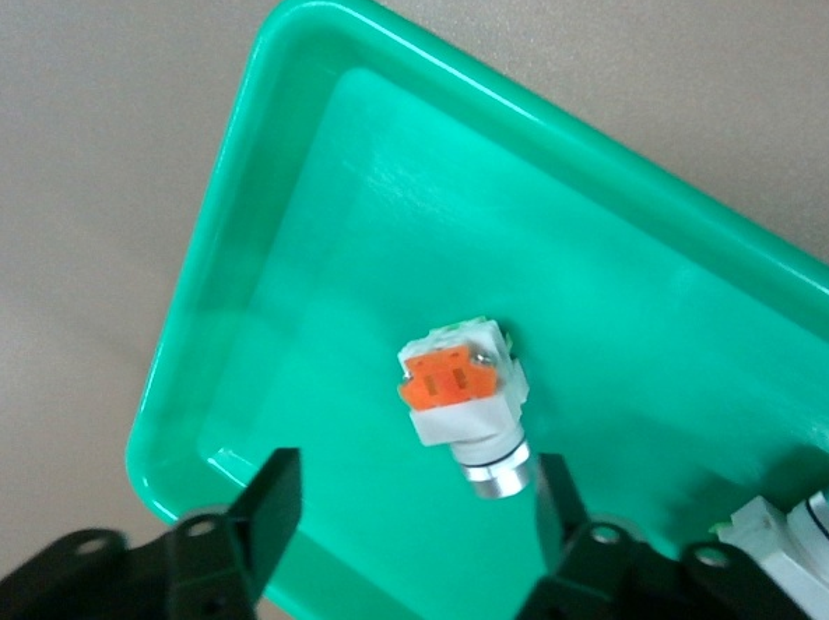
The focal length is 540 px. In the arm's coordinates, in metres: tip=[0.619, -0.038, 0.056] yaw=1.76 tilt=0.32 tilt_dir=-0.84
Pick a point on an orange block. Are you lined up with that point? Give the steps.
Orange block: pixel (462, 395)
Spot straight below the gripper: (448, 441)
Offset right in the picture ≈ 0.006 m
Offset up in the picture ≈ 0.019 m
Picture right, in the arm's axes = (cos(yaw), sin(yaw)) = (cos(1.76), sin(1.76)) = (-0.188, 0.982)
Picture up, in the arm's axes = (-sin(yaw), cos(yaw)) = (-0.982, -0.188)
Move = offset right × picture right + offset up × picture up = 0.006 × (-0.188, 0.982) + 0.019 × (-0.982, -0.188) = (-0.020, 0.002) m
Goal = tip + move = (0.619, -0.038) + (-0.020, 0.002) = (0.599, -0.036) m
Length of the move = √((-0.020)² + 0.002²) = 0.02010 m
Lined up (within 0.02 m)? 0.02010 ≥ 0.02, so no
